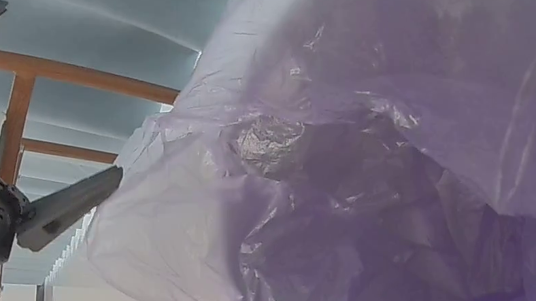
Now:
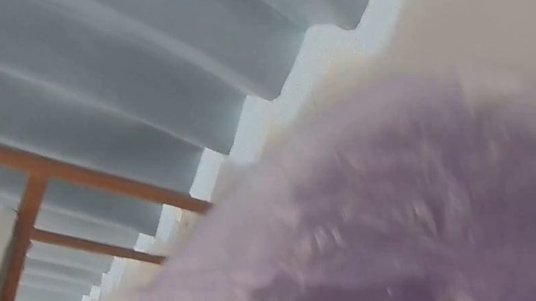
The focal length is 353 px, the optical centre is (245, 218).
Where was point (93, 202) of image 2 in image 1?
[86, 110]
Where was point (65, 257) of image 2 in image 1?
[62, 170]
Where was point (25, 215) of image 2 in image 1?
[14, 116]
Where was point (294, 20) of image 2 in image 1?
out of view
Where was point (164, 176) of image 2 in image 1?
[156, 76]
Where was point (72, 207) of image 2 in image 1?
[67, 118]
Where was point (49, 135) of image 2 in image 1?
[36, 43]
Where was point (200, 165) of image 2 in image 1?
[193, 67]
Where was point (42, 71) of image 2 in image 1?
out of view
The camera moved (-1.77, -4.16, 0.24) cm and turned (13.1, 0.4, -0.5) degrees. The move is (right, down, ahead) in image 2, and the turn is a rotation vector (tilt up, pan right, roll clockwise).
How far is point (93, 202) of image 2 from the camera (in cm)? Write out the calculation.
In image 1: (86, 110)
Lens distortion: too large to triangulate
Estimated depth ~ 86.8 cm
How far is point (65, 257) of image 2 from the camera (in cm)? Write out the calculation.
In image 1: (62, 170)
Lens distortion: too large to triangulate
Estimated depth ~ 122.3 cm
